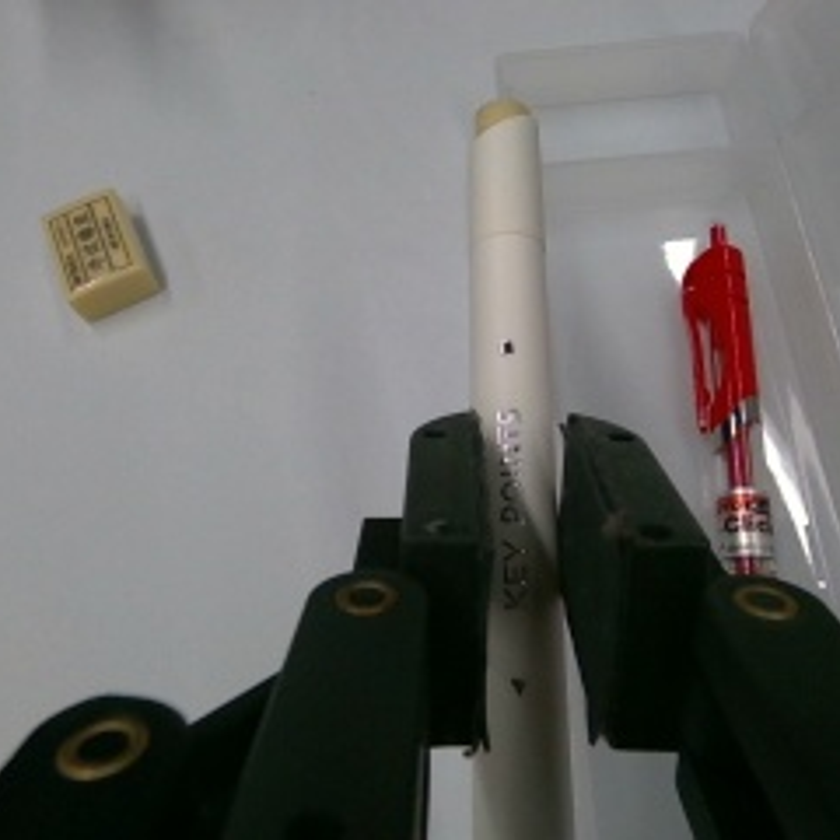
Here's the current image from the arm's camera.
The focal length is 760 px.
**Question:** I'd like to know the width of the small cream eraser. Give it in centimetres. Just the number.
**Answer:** 2.3

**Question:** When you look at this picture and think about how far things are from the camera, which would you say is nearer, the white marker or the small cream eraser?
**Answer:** white marker

